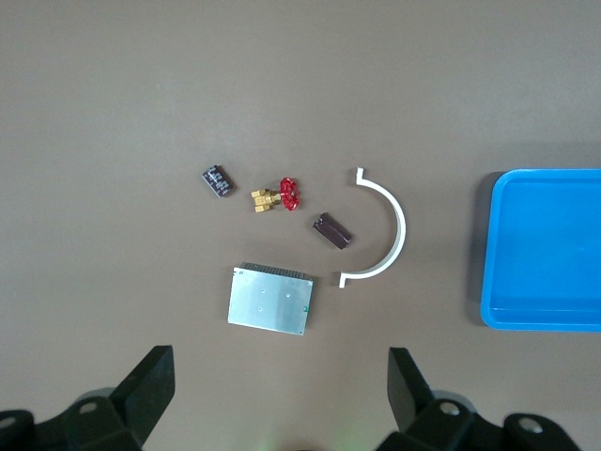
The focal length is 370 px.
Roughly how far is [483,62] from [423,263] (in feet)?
1.069

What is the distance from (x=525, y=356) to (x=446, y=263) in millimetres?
227

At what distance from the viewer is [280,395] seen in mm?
671

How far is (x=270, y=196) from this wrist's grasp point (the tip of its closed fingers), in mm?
431

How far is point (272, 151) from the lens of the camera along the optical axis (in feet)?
1.931

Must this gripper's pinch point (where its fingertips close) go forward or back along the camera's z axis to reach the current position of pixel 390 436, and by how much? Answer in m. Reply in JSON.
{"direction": "back", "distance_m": 0.078}

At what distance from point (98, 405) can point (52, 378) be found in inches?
29.56

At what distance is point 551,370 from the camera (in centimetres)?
64.0

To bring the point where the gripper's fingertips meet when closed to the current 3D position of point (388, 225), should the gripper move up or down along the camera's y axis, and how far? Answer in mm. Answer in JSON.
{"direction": "up", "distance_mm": 68}

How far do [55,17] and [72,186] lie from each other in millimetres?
262

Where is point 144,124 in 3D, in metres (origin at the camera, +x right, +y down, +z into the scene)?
(-0.259, -0.171, 0.589)

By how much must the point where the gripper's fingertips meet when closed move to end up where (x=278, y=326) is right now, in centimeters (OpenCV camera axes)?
(-3.1, 9.9, 44.1)

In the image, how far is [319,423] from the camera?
2.226ft

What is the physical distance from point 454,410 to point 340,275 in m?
0.521

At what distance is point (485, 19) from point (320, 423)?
731 millimetres

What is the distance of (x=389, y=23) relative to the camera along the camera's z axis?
0.544 metres

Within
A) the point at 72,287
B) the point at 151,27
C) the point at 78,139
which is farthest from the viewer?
the point at 72,287

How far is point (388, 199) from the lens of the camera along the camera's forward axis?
594 mm

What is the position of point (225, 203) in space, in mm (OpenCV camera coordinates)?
(-130, -43, 608)

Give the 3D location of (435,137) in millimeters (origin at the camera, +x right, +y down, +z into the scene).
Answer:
(208, -145, 573)

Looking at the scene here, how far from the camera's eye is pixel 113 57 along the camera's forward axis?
0.571 metres

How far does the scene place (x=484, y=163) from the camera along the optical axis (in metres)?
0.577

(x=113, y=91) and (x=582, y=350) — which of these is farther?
(x=582, y=350)

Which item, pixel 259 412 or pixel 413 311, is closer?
pixel 413 311

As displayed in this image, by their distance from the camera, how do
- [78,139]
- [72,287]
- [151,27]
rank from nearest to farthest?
[151,27]
[78,139]
[72,287]

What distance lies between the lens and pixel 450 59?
1.805 ft
